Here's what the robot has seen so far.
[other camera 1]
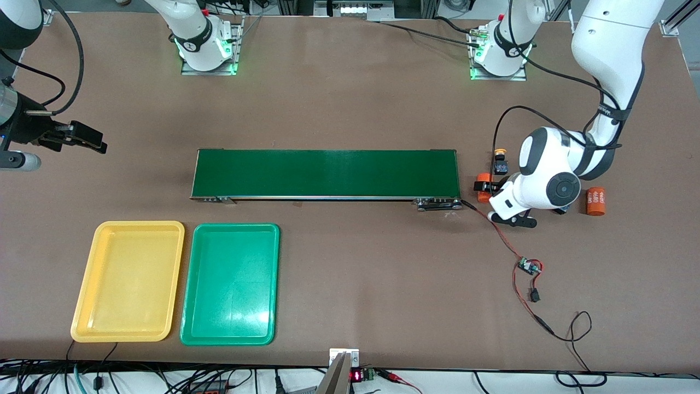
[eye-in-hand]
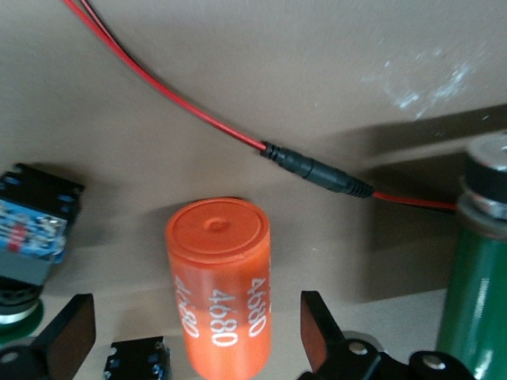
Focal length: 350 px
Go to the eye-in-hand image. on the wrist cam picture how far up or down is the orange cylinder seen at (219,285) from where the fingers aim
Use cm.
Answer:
1.7 centimeters up
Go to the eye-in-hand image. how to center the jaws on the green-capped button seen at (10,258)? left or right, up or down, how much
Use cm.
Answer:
7.9 centimeters left; 2.5 centimeters up
